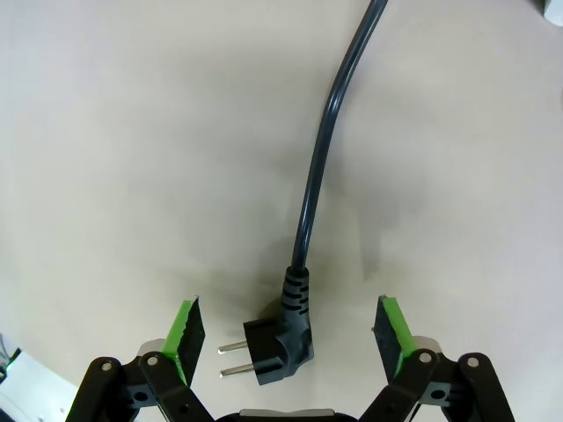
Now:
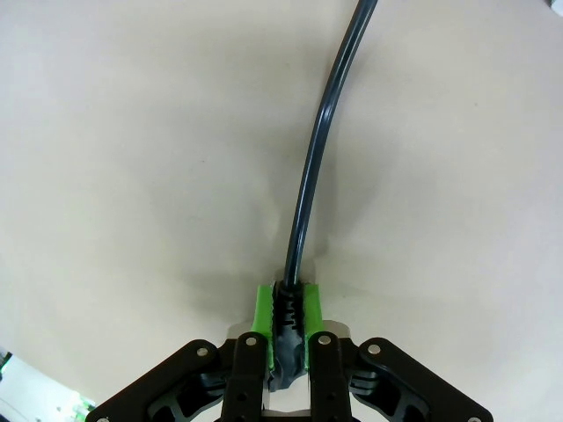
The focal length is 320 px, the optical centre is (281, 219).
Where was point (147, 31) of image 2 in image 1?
[169, 44]
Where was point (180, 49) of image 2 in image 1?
[199, 62]
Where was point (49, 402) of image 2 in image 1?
[53, 403]
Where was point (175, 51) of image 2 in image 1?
[194, 63]
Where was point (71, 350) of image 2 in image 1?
[80, 347]
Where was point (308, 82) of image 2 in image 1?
[314, 94]
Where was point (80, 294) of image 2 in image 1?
[93, 290]
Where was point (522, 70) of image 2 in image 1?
[517, 82]
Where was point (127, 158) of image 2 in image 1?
[147, 161]
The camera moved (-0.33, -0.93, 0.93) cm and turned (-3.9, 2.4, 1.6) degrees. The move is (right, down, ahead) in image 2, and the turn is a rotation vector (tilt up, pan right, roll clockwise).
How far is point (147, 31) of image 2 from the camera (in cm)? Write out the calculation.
Same point in image 1: (169, 44)
Lens distortion: too large to triangulate
Depth ≈ 11.8 cm
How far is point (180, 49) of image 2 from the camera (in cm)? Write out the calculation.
Same point in image 1: (199, 62)
Lens distortion: too large to triangulate
Depth ≈ 12.1 cm
